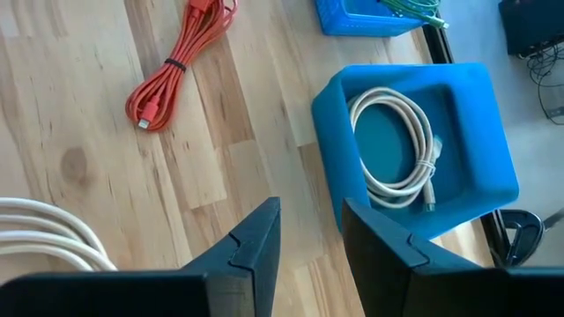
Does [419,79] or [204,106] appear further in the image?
[419,79]

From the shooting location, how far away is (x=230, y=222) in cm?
26.5

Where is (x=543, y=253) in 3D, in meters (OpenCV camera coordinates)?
(1.766, 0.662, 1.963)

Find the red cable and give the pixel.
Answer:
(172, 65)

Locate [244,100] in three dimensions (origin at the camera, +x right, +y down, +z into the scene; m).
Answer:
(-0.044, -0.058, 0.291)

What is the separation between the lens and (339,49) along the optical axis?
35.8 centimetres

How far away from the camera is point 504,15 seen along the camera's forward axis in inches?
89.51

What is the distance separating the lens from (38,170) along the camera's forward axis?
0.21m

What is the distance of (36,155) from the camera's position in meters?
0.21

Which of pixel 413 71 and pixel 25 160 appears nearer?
pixel 25 160

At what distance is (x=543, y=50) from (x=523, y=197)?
1.25 m

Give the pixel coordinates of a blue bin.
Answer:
(480, 140)

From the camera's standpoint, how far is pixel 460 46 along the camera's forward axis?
1.97 metres

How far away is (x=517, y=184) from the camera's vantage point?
36.5 cm

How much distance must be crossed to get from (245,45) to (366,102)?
0.15 meters

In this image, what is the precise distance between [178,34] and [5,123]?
151 millimetres

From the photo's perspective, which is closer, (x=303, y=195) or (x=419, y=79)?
(x=303, y=195)

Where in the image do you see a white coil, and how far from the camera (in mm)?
(44, 231), 202 mm

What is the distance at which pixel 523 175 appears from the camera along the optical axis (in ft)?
6.62

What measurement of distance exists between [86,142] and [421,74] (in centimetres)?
35.3
